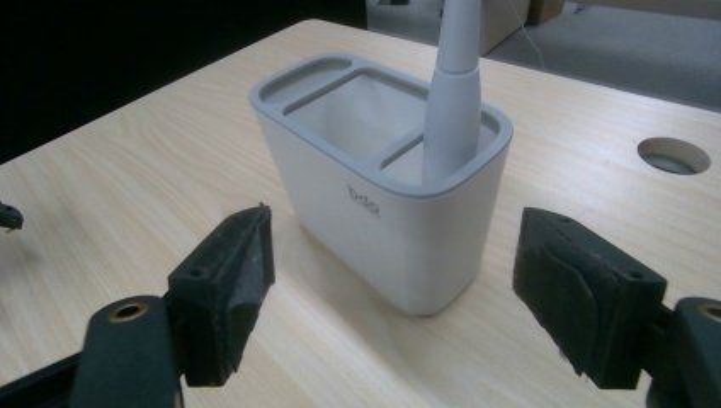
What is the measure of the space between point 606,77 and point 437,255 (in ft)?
5.688

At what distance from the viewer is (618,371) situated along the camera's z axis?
68mm

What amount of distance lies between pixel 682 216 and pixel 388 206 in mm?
241

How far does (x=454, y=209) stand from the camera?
0.529ft

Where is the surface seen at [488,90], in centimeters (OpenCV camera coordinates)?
(14.2, -12.4, 40.5)

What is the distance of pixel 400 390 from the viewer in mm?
204

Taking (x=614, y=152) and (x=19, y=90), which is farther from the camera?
(x=19, y=90)

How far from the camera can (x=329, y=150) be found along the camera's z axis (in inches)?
6.88

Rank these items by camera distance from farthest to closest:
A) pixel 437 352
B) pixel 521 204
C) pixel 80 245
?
pixel 80 245, pixel 521 204, pixel 437 352

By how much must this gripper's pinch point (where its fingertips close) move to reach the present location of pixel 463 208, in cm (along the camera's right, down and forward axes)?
(3.8, -0.4, 5.3)

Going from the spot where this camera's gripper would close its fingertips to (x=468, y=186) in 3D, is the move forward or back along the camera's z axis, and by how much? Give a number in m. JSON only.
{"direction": "forward", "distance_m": 0.044}

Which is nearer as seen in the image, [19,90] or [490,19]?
[19,90]

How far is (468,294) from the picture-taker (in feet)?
0.786

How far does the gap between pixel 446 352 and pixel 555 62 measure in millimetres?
1789

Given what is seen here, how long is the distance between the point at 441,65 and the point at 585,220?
0.655 ft

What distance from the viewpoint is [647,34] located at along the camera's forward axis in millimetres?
1713

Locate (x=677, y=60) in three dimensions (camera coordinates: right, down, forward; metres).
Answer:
(1.329, -0.600, 1.535)

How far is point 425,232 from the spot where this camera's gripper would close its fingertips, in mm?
57

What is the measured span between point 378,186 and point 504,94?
11.92 inches

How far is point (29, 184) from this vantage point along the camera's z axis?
37.9cm

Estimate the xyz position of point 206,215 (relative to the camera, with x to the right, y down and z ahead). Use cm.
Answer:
(-13.2, 1.0, 31.8)

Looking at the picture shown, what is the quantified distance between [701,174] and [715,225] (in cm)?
5.4

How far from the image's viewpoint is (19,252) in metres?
0.312

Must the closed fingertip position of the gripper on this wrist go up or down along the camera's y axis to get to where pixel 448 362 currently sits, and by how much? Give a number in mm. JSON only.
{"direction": "down", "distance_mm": 85}

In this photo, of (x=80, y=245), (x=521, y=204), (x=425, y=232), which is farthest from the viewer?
(x=80, y=245)

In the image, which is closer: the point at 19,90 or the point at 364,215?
the point at 364,215

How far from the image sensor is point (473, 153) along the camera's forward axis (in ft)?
0.539
